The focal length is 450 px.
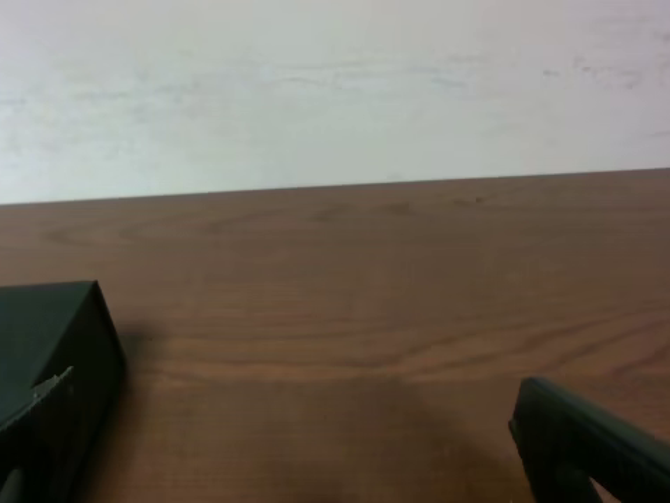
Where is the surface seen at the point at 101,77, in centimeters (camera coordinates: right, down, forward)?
(-29.1, -21.6, 53.5)

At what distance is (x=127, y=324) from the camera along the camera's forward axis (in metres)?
0.380

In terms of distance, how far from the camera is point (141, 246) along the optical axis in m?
0.495

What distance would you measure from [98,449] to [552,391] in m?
0.287

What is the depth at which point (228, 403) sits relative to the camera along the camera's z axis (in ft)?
1.011

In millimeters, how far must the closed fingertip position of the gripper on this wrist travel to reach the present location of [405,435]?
214

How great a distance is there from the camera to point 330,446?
10.99 inches

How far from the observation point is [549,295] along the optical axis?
15.88 inches

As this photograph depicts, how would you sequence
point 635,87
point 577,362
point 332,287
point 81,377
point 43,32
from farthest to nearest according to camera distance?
1. point 635,87
2. point 43,32
3. point 332,287
4. point 577,362
5. point 81,377

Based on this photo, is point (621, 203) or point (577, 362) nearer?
point (577, 362)

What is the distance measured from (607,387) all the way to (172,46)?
0.543m

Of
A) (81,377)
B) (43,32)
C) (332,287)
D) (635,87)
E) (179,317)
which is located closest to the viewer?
(81,377)

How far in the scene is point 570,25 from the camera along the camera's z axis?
541 mm

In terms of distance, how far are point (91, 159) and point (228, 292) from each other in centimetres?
33.0

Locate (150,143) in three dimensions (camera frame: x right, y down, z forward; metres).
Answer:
(-0.246, -0.144, 0.580)

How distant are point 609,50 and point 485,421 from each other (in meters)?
0.488

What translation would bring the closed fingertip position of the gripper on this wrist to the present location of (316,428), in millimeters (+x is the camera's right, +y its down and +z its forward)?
(-4, 79, 196)

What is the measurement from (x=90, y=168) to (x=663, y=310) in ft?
2.143

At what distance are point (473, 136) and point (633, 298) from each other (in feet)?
0.933

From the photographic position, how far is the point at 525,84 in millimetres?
571

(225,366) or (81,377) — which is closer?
(81,377)

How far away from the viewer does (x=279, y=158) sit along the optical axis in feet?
1.971

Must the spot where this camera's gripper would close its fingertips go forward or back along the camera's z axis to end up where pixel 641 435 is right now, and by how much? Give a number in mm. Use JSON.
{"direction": "back", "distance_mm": 22}

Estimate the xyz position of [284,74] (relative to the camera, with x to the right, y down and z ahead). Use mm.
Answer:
(-63, -216, 548)

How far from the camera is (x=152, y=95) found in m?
0.549

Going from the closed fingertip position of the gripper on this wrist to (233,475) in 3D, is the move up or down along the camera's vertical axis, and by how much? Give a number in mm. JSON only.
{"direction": "down", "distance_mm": 97}
